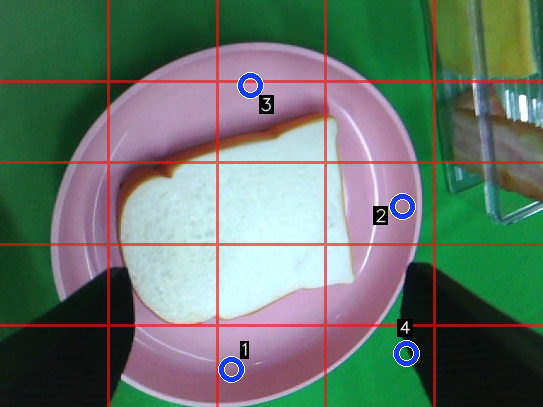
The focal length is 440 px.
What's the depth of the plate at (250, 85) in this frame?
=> Approximately 23.6 cm
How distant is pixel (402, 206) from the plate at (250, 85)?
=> Approximately 12.3 cm
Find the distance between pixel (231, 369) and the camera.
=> Approximately 28.0 cm
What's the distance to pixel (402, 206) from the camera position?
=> Approximately 27.8 cm
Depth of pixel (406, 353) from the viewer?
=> Approximately 34.7 cm
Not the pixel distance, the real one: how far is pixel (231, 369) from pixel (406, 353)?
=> Approximately 14.6 cm
